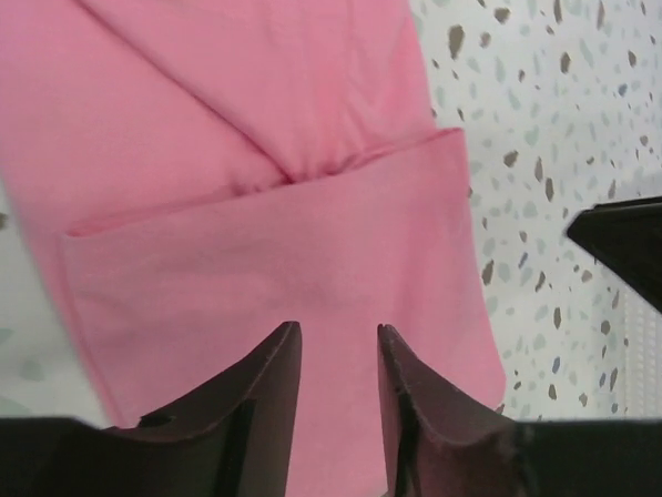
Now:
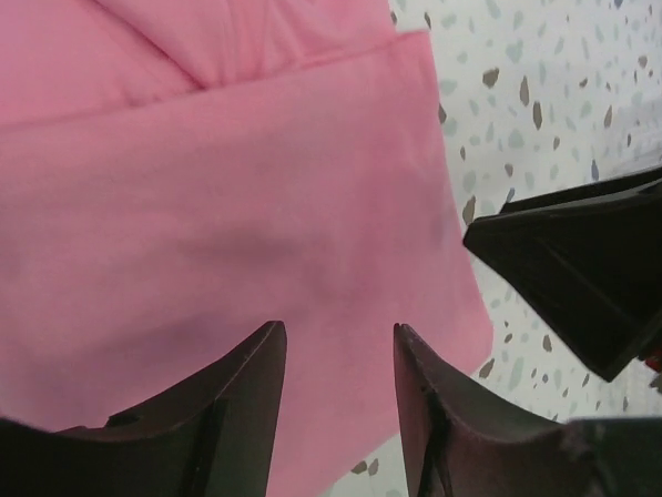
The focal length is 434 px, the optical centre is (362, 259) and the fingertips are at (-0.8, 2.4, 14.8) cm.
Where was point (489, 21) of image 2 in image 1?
[511, 112]
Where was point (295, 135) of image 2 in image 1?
[354, 214]
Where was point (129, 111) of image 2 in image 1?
[236, 199]
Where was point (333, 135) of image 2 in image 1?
[382, 213]
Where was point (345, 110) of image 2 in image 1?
[393, 192]
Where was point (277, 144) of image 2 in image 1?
[340, 222]
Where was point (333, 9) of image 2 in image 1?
[387, 111]
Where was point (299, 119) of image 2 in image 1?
[358, 201]
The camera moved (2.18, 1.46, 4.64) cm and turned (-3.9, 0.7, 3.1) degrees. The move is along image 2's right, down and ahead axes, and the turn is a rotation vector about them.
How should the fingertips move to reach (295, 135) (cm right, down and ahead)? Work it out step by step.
Same point in image 1: (354, 214)
Lens distortion: small
Without the rotation = (354, 214) rotated by (3.9, -0.7, -3.1) degrees = (345, 185)
Disparity in x = 345 - 295 = 50 px
Pixels from centre = 345 - 362 = -17 px
Depth = (focal length * move right - pixels from centre * move ahead) / disparity = (434 * 2.18 - (-17) * 4.64) / 50 = (946.12 - (-78.88)) / 50 = 1025 / 50 = 20.5 cm
Right of the camera = (x - centre x) * depth / focal length = (295 - 362) * 20.5 / 434 = -3.2 cm
Down from the camera = (y - centre y) * depth / focal length = (135 - 259) * 20.5 / 434 = -5.9 cm
From the fingertips = (right, down, depth) - fingertips = (-3.2, -5.9, 20.5) - (-0.8, 2.4, 14.8) = (-2.4, -8.3, 5.7) cm
Between the fingers? no
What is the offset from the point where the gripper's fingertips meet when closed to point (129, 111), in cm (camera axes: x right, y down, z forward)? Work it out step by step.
Same point in image 1: (236, 199)
Lens distortion: small
Without the rotation = (236, 199) rotated by (3.9, -0.7, -3.1) degrees = (225, 175)
Disparity in x = 225 - 129 = 96 px
Pixels from centre = 225 - 362 = -137 px
Depth = (focal length * move right - pixels from centre * move ahead) / disparity = (434 * 2.18 - (-137) * 4.64) / 96 = (946.12 - (-635.68)) / 96 = 1581.8 / 96 = 16.5 cm
Right of the camera: about -9.0 cm
Down from the camera: about -5.7 cm
From the fingertips = (right, down, depth) - fingertips = (-9.0, -5.7, 16.5) - (-0.8, 2.4, 14.8) = (-8.2, -8.1, 1.7) cm
Between the fingers? no
